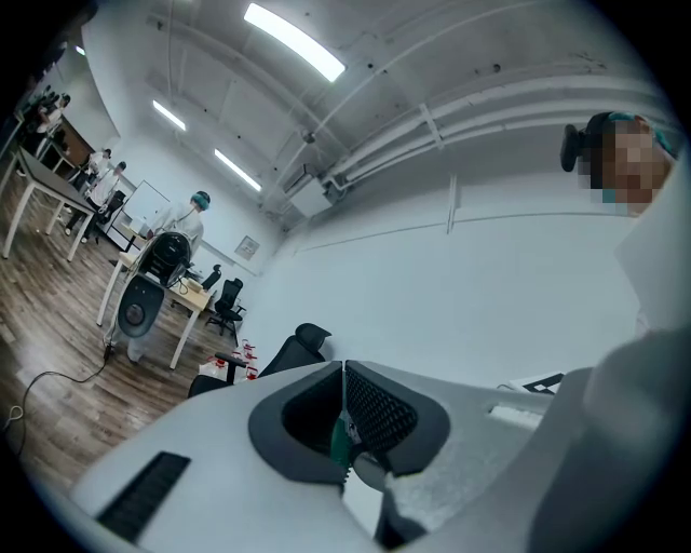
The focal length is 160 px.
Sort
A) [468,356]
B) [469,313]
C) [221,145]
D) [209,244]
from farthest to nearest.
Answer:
1. [209,244]
2. [221,145]
3. [469,313]
4. [468,356]

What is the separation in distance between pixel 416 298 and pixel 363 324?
1.319ft

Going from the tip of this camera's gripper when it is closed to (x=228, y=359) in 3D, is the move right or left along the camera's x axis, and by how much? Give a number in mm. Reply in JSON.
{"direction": "left", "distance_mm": 881}

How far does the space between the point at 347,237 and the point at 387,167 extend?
1486 millimetres

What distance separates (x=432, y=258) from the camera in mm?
1012

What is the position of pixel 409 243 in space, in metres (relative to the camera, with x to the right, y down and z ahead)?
(0.523, -0.280, 1.233)

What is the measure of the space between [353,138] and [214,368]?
3.37 m

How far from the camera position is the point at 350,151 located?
1.97 meters

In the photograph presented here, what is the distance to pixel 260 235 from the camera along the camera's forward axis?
14.715 ft

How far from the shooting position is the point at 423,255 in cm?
107.5

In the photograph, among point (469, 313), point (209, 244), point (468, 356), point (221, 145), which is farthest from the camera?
point (209, 244)

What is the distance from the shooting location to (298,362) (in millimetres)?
1031

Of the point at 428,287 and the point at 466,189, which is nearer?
the point at 428,287

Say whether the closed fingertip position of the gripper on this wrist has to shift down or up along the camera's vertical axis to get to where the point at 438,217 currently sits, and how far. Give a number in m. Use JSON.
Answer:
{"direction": "up", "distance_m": 0.537}

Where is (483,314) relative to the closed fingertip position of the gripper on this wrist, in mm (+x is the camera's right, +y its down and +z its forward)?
(656, 118, 526)

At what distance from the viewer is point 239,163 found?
10.070ft

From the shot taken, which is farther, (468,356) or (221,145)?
(221,145)

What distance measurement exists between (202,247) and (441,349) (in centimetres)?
525.8

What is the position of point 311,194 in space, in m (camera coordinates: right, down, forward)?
(-0.547, -1.437, 2.606)

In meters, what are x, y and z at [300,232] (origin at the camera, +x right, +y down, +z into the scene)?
(-1.051, -1.135, 3.888)

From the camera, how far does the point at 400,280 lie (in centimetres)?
110.7

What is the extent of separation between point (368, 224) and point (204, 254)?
14.402 ft

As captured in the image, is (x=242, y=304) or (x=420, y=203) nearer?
(x=420, y=203)

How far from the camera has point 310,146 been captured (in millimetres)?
2298

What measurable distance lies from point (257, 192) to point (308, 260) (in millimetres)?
3038

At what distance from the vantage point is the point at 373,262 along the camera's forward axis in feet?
4.65

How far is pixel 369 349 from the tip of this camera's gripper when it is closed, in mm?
956
